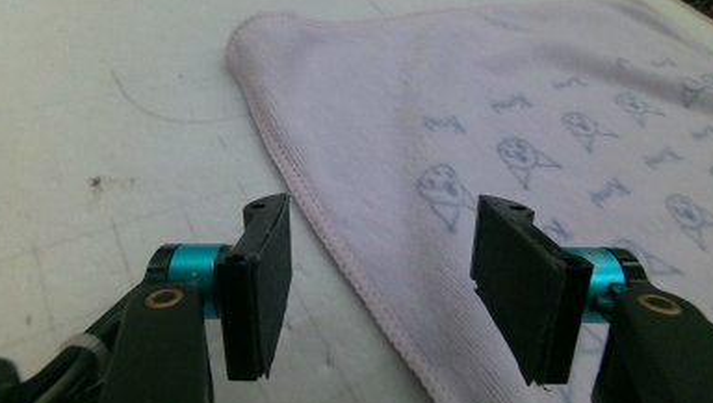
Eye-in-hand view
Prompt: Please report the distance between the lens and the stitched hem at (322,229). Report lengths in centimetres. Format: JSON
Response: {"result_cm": 13.3}

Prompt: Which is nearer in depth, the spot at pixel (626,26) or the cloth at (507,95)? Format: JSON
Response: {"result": "cloth at (507,95)"}

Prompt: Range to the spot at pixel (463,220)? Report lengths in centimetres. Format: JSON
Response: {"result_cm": 15.3}

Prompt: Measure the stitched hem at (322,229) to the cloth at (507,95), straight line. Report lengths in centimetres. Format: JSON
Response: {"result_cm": 13.7}

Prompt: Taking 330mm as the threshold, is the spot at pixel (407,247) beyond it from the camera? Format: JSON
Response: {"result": false}

